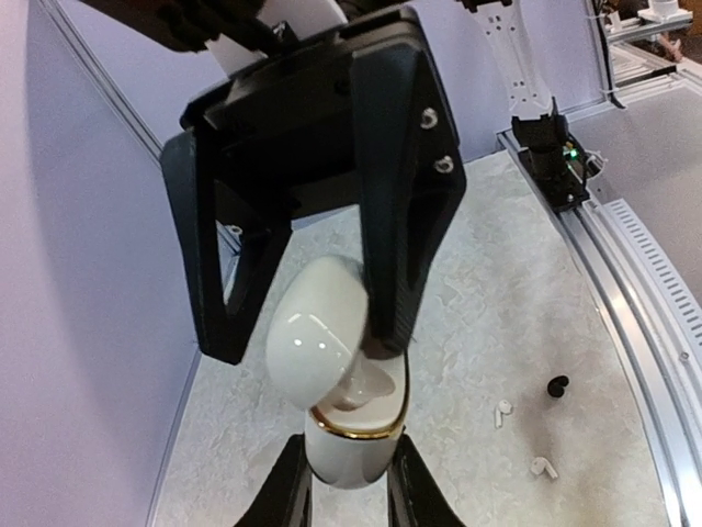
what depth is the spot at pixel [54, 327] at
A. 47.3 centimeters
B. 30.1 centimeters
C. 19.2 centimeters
A
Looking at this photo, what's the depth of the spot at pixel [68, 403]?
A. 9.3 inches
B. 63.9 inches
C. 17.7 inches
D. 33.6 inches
C
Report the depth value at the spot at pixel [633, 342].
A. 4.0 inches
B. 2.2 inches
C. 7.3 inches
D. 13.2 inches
D
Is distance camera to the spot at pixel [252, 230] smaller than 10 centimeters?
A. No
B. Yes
A
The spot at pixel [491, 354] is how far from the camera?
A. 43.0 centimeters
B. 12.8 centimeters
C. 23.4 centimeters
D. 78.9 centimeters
A
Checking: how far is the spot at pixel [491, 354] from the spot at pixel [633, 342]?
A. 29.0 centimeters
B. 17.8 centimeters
B
